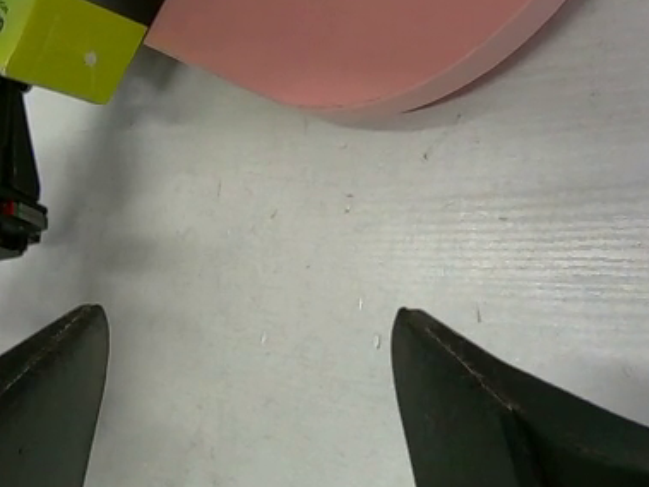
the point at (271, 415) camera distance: 10.6 inches
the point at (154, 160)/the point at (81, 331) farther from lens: The point at (154, 160)
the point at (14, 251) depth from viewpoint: 12.4 inches
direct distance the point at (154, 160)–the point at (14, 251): 3.2 inches
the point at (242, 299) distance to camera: 11.3 inches
